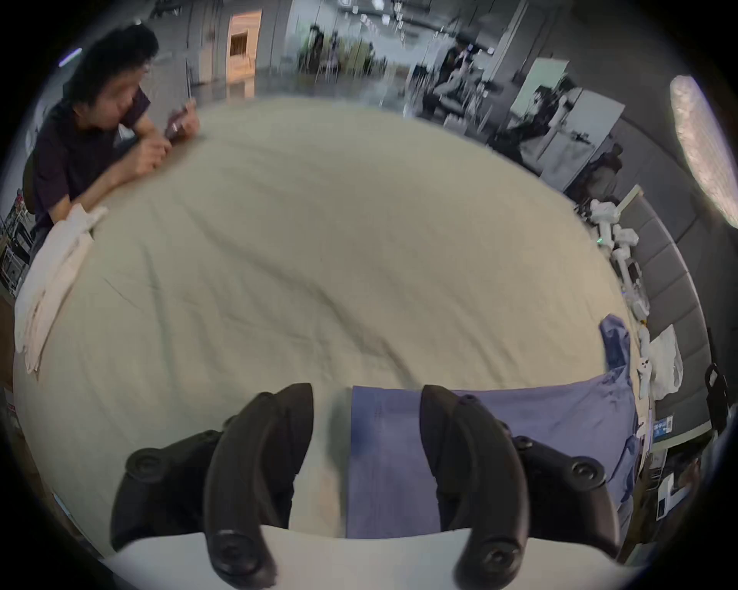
Operator: How much distance separates the camera from the spot at (296, 266)? Use a full sentence.
Robot: Along the camera's viewing axis, the spot at (296, 266) is 17.1 centimetres out.
Operator: what is distance of the spot at (226, 380) to the camera
Use a full sentence.
Robot: The spot at (226, 380) has a depth from the camera of 11.6 centimetres.
Operator: How far away from the viewer does the spot at (461, 171) sit? Use a full sentence.
Robot: In this image, the depth of the spot at (461, 171) is roughly 35.9 centimetres.
